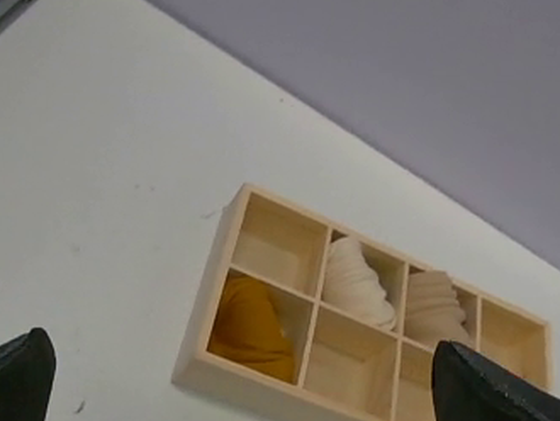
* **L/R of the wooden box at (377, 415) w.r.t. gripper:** Right.
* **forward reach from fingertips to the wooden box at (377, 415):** 16.0 cm.
